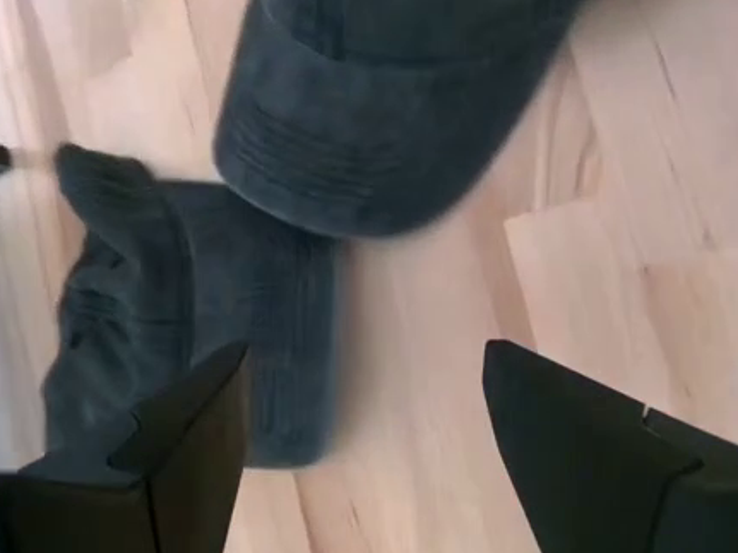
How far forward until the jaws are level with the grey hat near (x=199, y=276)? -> Approximately 16.3 centimetres.
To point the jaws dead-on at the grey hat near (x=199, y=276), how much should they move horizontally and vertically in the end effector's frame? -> The gripper should go 7.2 centimetres left and 4.1 centimetres down.
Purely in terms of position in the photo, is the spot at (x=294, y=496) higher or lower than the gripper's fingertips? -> In the photo, the spot at (x=294, y=496) appears lower than the gripper's fingertips.
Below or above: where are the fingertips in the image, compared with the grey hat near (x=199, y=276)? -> In the image, the fingertips are below the grey hat near (x=199, y=276).
